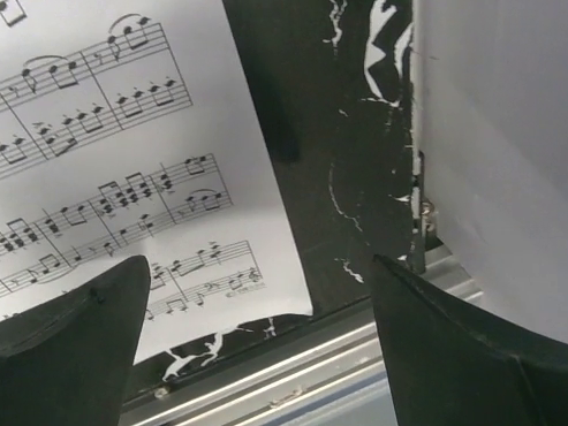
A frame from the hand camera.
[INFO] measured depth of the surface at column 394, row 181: 18.5 centimeters
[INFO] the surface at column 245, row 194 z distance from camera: 16.1 centimeters
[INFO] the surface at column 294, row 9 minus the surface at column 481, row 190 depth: -5.5 centimeters
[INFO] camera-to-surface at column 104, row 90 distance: 12.0 centimeters
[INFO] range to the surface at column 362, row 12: 13.4 centimeters
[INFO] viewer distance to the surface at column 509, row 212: 17.1 centimeters
